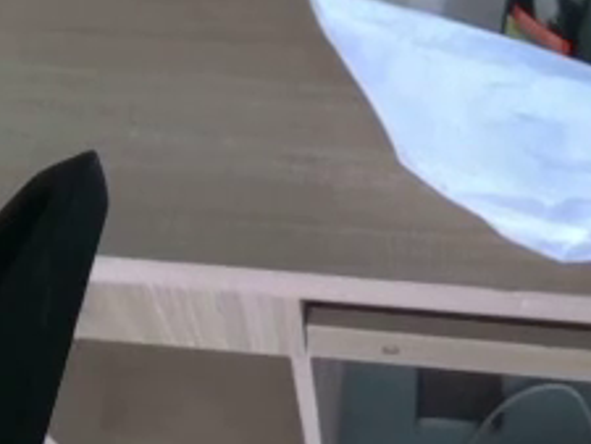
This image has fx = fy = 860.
How far would I have to move to get from the bag located at (563,119) to the spot at (589,93) in a straight line? Report lengths in m.
0.017m
The spot at (253,222) vs the bag located at (563,119): is the first one nearer the camera?
no
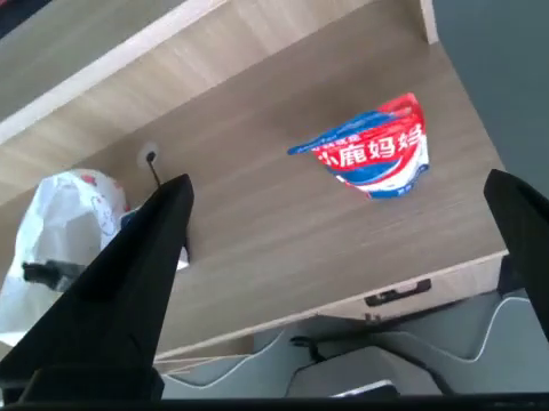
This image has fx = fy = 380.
How far would I have to move to get from the pouch located at (372,151) to the spot at (510,324) in a straight line? Report lengths in m.
0.893m
The pouch located at (372,151) vs the spot at (53,159): is the first one nearer the camera?
yes
